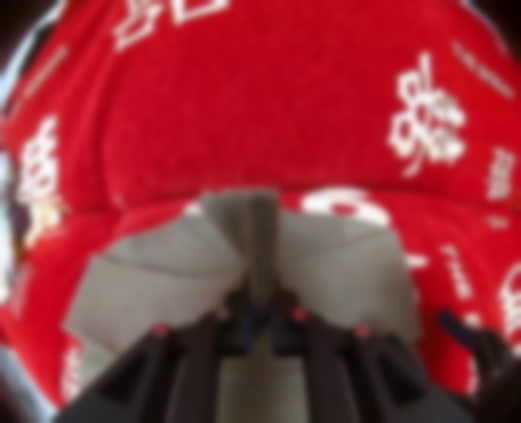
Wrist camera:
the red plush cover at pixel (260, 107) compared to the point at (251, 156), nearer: The red plush cover at pixel (260, 107).
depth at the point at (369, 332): 6.0 cm.
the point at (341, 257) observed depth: 22.2 cm.
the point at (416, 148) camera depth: 22.2 cm.
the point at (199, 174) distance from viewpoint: 28.7 cm.
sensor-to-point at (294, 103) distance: 21.1 cm.
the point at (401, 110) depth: 19.4 cm.
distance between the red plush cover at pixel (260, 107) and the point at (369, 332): 24.2 cm.
